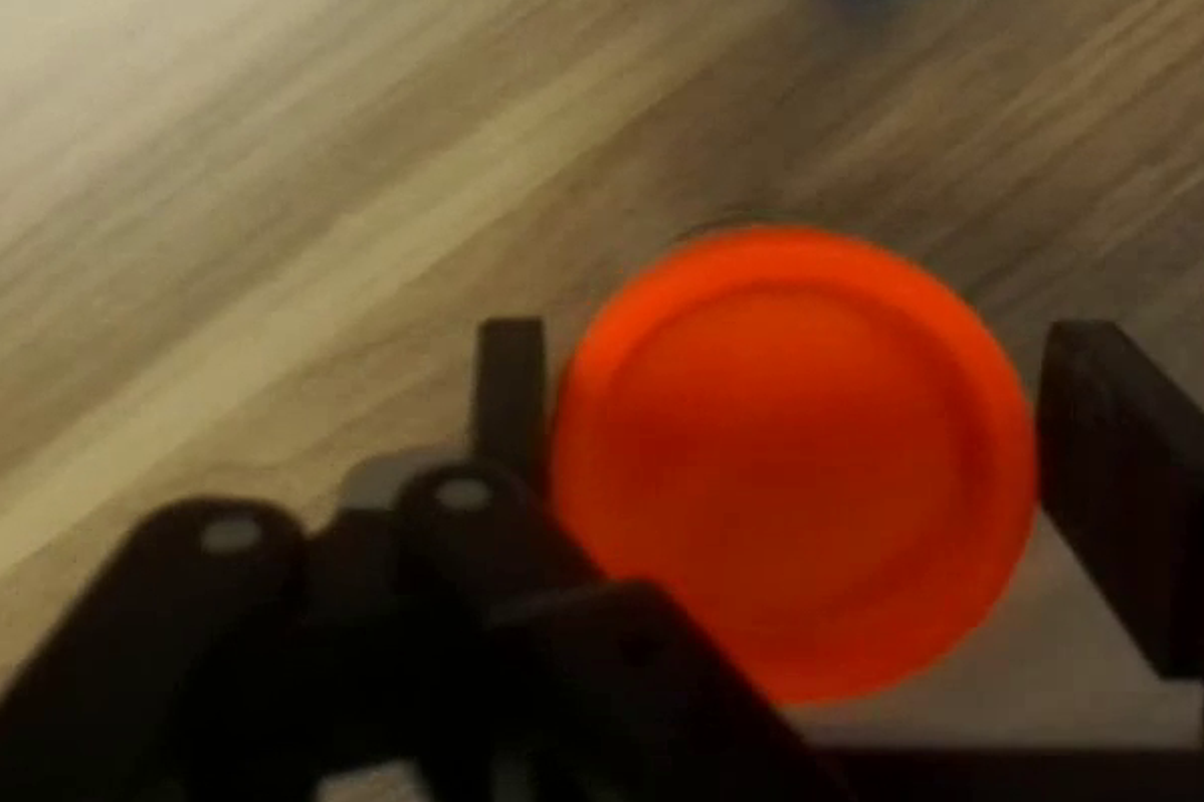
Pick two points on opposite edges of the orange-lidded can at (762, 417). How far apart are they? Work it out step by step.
Physical span ≈ 5.2 cm
Edge pixels: (609, 298), (998, 600)
Apparent span = √((998 - 609)² + (600 - 298)²) = 492 px
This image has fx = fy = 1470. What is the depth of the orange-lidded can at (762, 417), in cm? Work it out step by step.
Distance = focal length × physical span / apparent span = 1470 × 5.2 / 492 = 15.5 cm
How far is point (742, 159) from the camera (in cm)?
20.2
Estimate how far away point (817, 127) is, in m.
0.201
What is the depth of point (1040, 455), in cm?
16.9
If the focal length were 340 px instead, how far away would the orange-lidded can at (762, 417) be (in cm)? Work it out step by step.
Distance = focal length × physical span / apparent span = 340 × 5.2 / 492 = 3.6 cm
